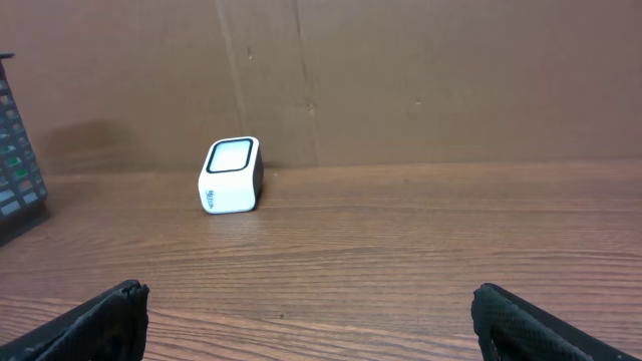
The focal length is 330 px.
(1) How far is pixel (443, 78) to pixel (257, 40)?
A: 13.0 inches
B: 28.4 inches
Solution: A
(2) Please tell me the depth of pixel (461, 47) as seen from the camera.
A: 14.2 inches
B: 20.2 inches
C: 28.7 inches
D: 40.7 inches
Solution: B
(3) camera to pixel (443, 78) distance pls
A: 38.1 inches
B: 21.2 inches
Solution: B
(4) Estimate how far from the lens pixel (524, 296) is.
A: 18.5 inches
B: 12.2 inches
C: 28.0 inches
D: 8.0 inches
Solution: B
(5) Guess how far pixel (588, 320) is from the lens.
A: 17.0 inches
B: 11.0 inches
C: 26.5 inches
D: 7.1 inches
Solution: B
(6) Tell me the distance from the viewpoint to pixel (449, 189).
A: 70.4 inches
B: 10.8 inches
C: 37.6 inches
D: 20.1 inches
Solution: D
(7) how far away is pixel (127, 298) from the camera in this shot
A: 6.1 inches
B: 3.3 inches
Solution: B
